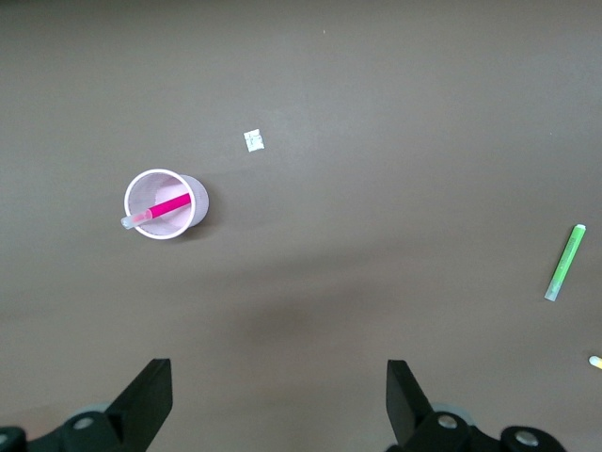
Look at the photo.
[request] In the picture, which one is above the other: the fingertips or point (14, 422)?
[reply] In the picture, the fingertips are above point (14, 422).
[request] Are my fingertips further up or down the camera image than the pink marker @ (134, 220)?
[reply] In the camera image, the fingertips appear further down.
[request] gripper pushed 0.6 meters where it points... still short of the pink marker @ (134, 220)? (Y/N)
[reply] N
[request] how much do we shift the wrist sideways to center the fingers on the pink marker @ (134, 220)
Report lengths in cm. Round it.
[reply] 20 centimeters left to line up with the pink marker @ (134, 220).
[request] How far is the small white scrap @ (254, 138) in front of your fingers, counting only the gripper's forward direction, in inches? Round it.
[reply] 16 inches more.
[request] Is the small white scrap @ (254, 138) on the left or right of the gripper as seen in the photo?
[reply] The small white scrap @ (254, 138)? left.
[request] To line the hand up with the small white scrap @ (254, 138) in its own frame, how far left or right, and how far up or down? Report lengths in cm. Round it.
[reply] The alignment correction needed for the small white scrap @ (254, 138) in the tool frame is 7 centimeters left and 17 centimeters up.
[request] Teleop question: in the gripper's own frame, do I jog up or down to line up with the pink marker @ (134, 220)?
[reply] In the end effector's frame, the vertical direction toward the pink marker @ (134, 220) is up.
